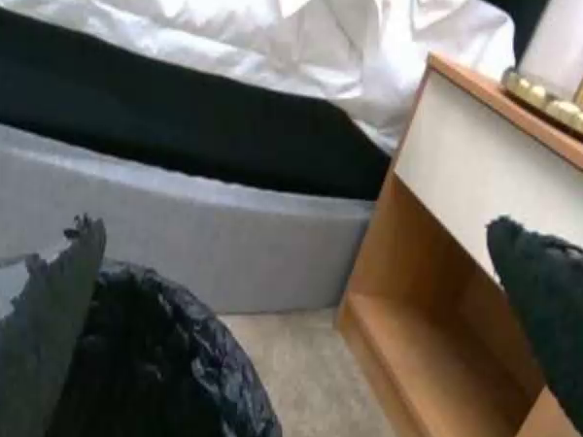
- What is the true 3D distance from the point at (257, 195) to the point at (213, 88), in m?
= 0.15
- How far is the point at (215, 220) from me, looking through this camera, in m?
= 0.77
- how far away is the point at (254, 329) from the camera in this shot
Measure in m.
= 0.87
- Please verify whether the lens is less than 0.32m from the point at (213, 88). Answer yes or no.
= No
